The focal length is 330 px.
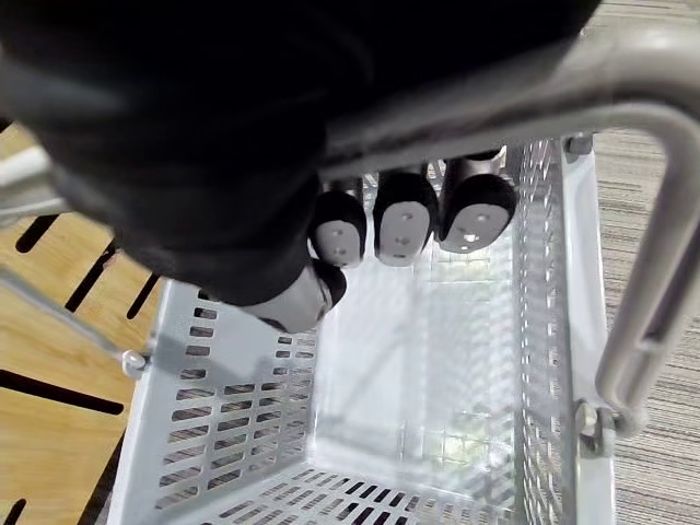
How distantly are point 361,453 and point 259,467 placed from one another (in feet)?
0.346

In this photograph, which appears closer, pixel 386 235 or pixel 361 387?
pixel 386 235

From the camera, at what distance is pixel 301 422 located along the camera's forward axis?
356mm

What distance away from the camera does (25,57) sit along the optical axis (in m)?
0.040

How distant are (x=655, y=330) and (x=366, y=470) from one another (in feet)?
1.088

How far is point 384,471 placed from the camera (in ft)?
1.091

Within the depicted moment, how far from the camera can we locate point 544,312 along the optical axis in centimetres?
24.1

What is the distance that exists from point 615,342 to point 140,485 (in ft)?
0.910

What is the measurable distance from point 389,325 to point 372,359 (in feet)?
0.140

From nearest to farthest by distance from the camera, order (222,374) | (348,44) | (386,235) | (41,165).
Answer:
(348,44) < (41,165) < (386,235) < (222,374)

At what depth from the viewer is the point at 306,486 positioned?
313 mm

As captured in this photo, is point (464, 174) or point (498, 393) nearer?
point (464, 174)

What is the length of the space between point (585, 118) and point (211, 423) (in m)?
0.298

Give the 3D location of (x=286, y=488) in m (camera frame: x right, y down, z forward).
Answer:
(-0.051, 0.197, 0.305)

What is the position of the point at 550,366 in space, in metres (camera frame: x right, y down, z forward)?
(0.134, 0.059, 0.211)

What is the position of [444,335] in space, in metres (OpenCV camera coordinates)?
(0.110, 0.064, 0.351)

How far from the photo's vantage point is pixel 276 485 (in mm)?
307

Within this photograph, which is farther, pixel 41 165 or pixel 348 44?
pixel 41 165

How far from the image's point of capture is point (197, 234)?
6.4 centimetres

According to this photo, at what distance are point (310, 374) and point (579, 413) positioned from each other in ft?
0.922

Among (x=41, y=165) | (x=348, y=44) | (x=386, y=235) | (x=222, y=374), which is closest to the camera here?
(x=348, y=44)

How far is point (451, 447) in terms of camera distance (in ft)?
1.061

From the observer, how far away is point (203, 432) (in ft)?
0.864
